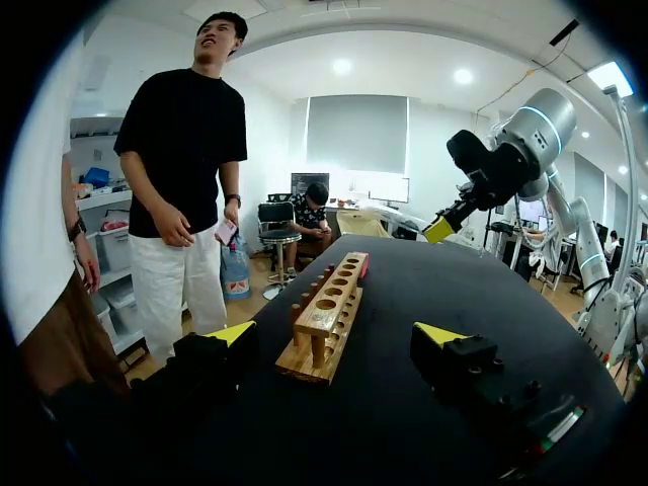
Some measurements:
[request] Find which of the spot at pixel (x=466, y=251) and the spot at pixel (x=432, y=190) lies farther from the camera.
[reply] spot at pixel (x=432, y=190)
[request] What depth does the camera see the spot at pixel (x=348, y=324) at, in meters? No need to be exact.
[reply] 0.3
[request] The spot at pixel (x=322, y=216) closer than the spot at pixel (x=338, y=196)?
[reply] yes
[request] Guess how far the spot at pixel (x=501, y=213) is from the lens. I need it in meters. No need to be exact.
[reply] 1.9
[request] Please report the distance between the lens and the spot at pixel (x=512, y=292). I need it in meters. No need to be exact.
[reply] 0.4
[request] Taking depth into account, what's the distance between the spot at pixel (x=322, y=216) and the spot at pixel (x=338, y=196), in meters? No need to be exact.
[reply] 0.8
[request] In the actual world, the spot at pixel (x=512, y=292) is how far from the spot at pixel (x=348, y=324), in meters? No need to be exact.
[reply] 0.5
